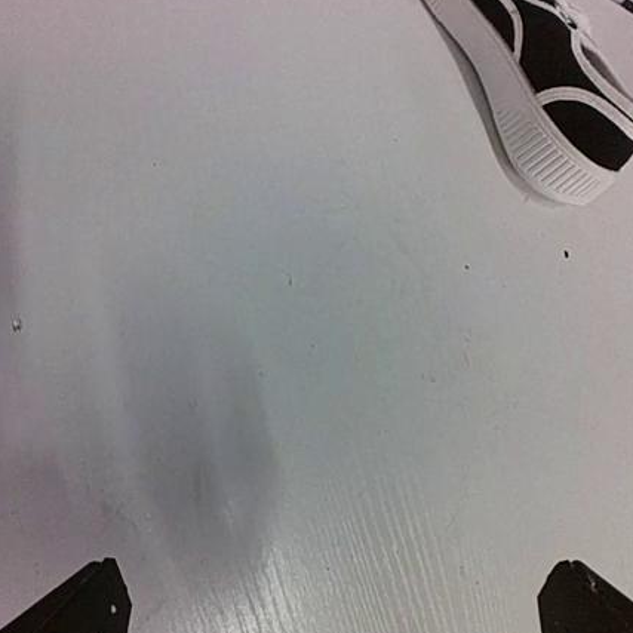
[request] In the end effector's frame, what is the left/right and up/down move toward the shoe at (568, 123)?
[reply] Go 12.7 centimetres right and 9.0 centimetres up.
[request] How much further along its pointing direction must the tool tip go to reach the level of the shoe at (568, 123)?
[reply] Roughly 21.2 centimetres ahead of the tips.
